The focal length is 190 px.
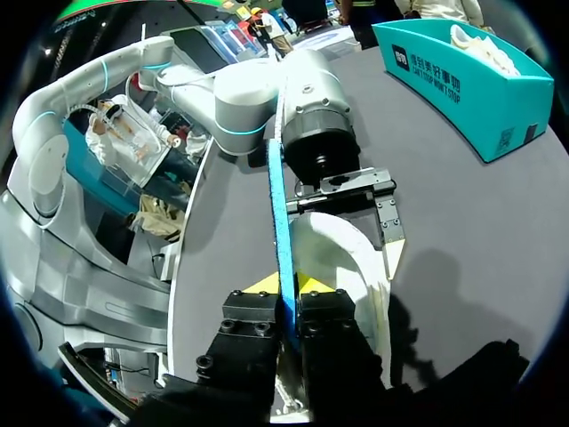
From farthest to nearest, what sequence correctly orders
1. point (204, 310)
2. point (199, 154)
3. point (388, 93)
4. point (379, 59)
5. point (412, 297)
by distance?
point (199, 154) > point (379, 59) > point (388, 93) > point (204, 310) > point (412, 297)

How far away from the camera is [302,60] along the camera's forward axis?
0.238 m

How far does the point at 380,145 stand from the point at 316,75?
0.146 metres

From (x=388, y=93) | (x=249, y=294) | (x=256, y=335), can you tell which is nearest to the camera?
(x=256, y=335)

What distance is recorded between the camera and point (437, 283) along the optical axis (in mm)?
138

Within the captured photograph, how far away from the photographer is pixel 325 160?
0.158 m

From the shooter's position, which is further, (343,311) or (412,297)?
(412,297)

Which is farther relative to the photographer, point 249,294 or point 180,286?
point 180,286

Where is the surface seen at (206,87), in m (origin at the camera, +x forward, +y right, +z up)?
(0.308, -0.170, 0.242)

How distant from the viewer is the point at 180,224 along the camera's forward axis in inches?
52.84

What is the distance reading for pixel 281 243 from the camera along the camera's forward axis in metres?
0.098

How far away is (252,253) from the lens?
283 mm

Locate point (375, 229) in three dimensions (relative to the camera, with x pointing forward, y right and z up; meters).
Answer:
(0.208, 0.104, -0.029)

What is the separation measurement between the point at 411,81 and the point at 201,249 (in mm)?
571

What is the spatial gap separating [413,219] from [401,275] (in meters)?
0.068

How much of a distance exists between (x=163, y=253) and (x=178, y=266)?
71.2 centimetres

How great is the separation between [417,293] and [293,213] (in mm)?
167

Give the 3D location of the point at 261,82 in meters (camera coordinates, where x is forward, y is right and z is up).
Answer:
(0.234, -0.040, 0.180)

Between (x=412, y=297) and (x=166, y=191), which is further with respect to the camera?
(x=166, y=191)

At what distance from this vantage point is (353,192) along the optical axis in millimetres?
184

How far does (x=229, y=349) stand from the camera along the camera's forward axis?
0.185ft

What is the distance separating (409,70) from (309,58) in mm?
212

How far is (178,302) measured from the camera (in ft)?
1.038
